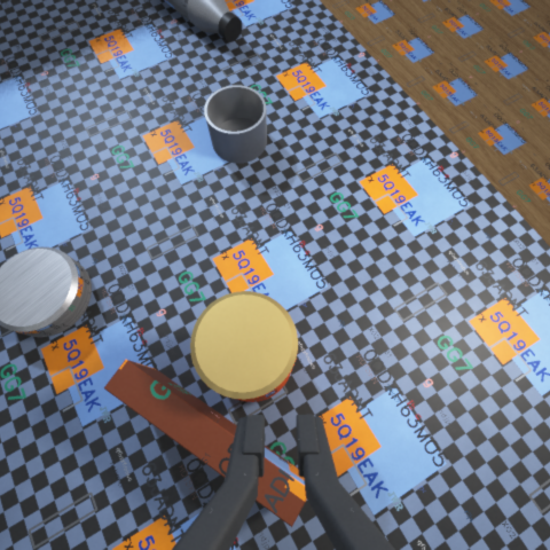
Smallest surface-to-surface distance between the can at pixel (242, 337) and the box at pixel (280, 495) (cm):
1.9
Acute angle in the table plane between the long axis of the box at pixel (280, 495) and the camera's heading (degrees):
57
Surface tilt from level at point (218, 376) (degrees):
1
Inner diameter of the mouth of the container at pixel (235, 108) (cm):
6.2
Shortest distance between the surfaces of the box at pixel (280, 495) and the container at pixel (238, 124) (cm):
24.5
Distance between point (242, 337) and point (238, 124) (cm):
30.0
